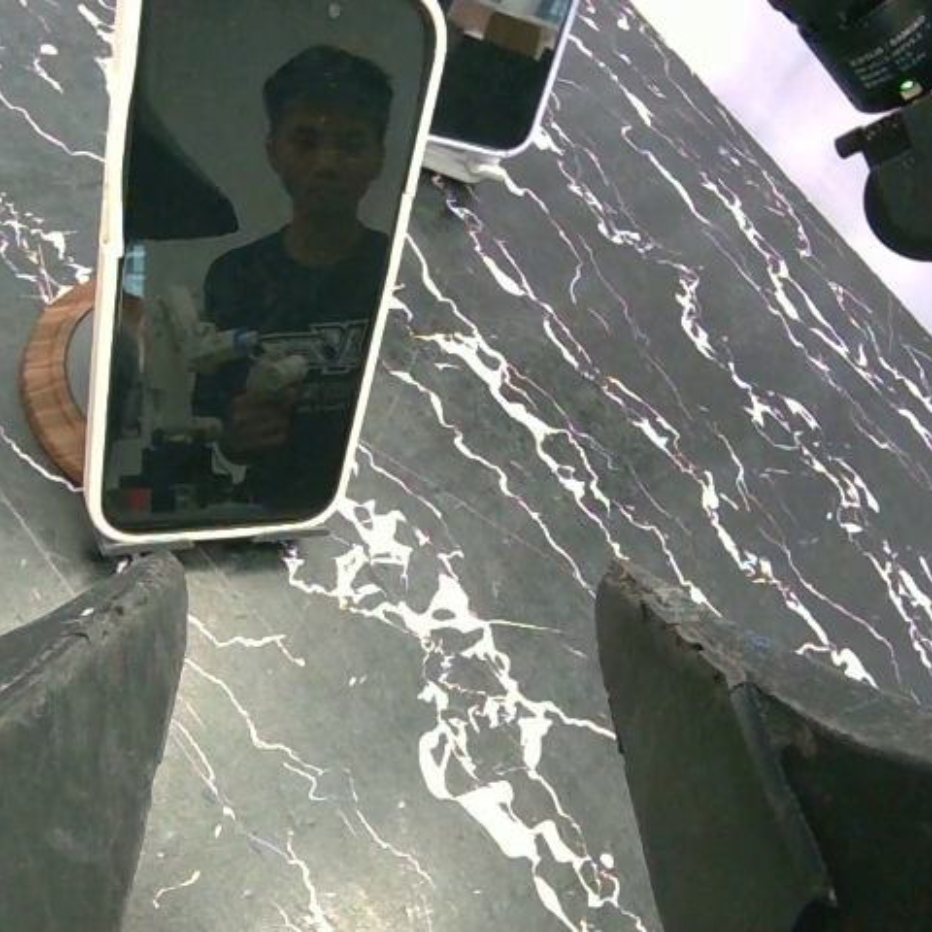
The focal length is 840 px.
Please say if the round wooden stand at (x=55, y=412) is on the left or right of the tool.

left

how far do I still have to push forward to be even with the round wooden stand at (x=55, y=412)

3.6 inches

